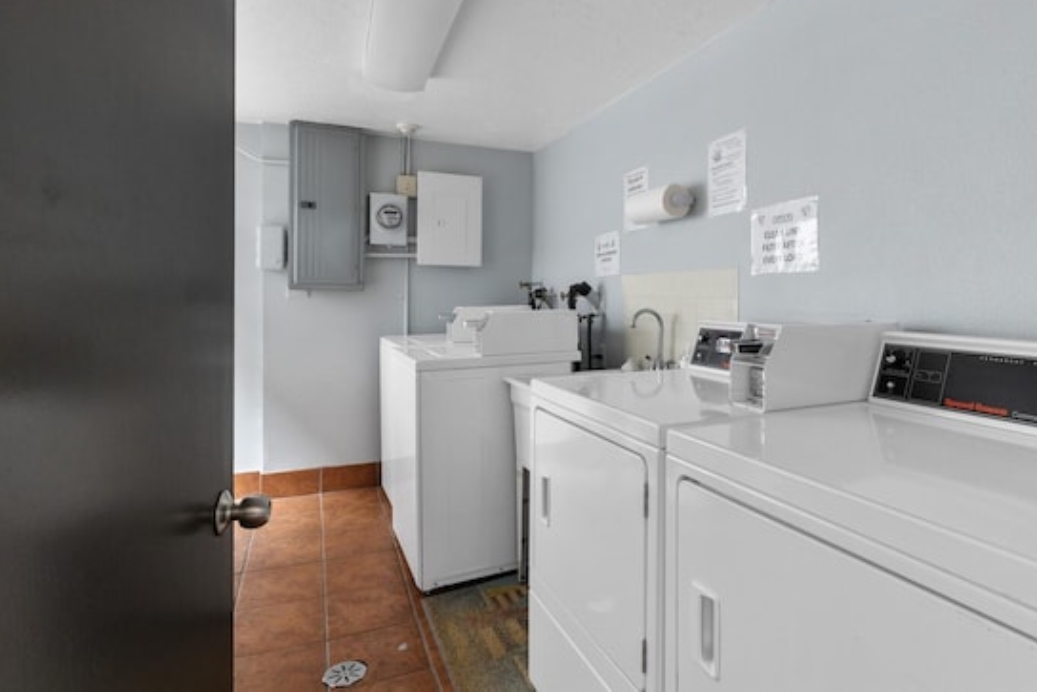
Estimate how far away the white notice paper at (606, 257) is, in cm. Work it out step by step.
Edges: (606, 232), (607, 277)
Actual size ≈ 23.8 cm
Apparent size = √((607 - 606)² + (277 - 232)²) = 45 px
Focal length ≈ 570 px
Distance from the camera = focal length × actual size / apparent size = 570 × 23.8 / 45 = 301.5 cm
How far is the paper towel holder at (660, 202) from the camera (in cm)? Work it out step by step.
Edges: (624, 211), (696, 198)
Actual size ≈ 29.9 cm
Apparent size = √((696 - 624)² + (211 - 198)²) = 73 px
Distance from the camera = focal length × actual size / apparent size = 570 × 29.9 / 73 = 233.5 cm
